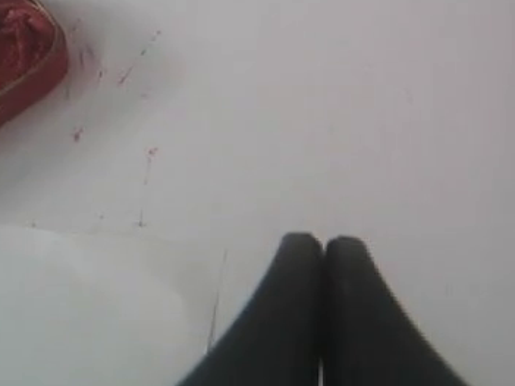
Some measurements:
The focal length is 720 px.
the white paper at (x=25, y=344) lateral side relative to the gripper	left
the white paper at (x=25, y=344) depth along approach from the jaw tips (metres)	0.153
